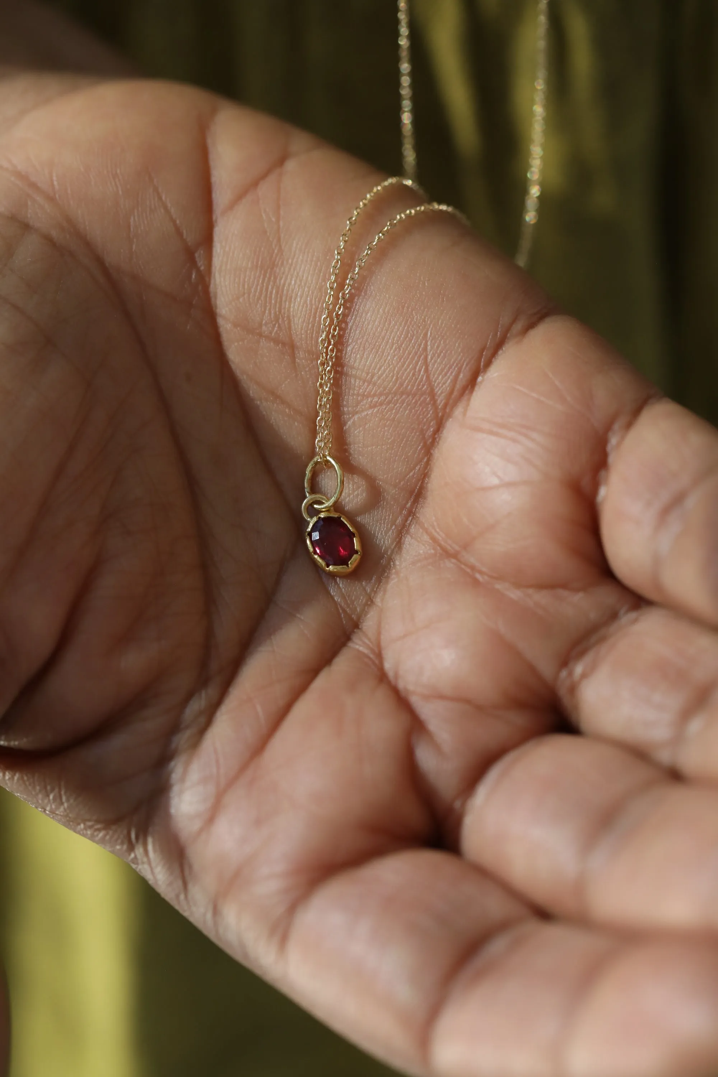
Input: For this image, determine the depth of the gold bezel setting at x=335, y=567.
Options: 182mm | 86mm | 125mm | 264mm
Output: 182mm
Input: Let me know the depth of the gold pendant at x=330, y=526.
Options: 183mm | 108mm
Output: 183mm
Input: Roughly how far is the gold pendant at x=330, y=526 from the gold bezel setting at x=335, y=567 in the actual scene?
Output: 5mm.
Input: Length of the gold pendant at x=330, y=526 (longest side)?
Output: 14mm.
